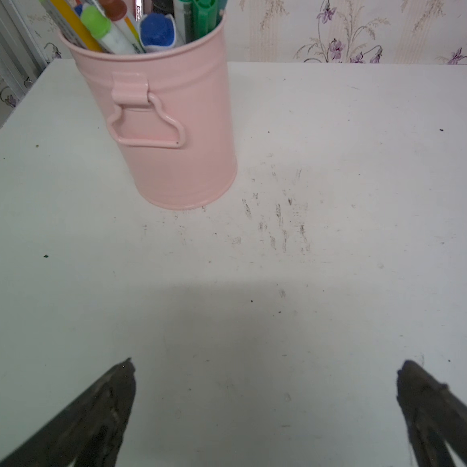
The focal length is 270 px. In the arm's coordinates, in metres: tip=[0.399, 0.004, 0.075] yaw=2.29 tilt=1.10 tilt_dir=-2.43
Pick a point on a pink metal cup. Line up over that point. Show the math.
Pink metal cup: at (172, 123)
Going straight down, the gripper lands at: (264, 398)
Error right in the picture ≈ -0.056 m
Error up in the picture ≈ 0.125 m
Picture right, in the arm's axes = (cos(yaw), sin(yaw)) = (cos(2.29), sin(2.29)) = (-0.659, 0.752)
Picture up, in the arm's axes = (-sin(yaw), cos(yaw)) = (-0.752, -0.659)
Move = error right × picture right + error up × picture up = -0.056 × (-0.659, 0.752) + 0.125 × (-0.752, -0.659) = (-0.057, -0.124) m
Goal = tip + move = (0.399, 0.004) + (-0.057, -0.124) = (0.342, -0.120) m
Distance to move = √((-0.057)² + (-0.124)²) = 0.136 m
Lined up already (within 0.02 m)? 0.136 ≥ 0.02, so no
